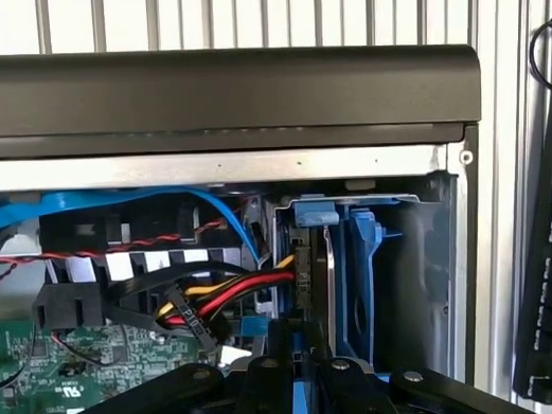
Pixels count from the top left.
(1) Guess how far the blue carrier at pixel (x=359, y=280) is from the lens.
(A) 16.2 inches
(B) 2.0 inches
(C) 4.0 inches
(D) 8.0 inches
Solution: (D)
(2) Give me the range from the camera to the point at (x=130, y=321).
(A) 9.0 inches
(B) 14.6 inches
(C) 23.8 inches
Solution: (A)
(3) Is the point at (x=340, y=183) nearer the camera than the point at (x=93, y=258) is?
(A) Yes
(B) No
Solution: (A)
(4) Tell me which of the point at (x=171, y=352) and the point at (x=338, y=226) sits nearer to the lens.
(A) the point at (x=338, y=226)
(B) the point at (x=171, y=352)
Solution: (A)
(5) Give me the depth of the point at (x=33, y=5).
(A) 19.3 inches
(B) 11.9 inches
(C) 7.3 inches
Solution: (B)
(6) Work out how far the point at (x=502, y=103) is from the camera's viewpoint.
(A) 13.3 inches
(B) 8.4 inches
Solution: (A)
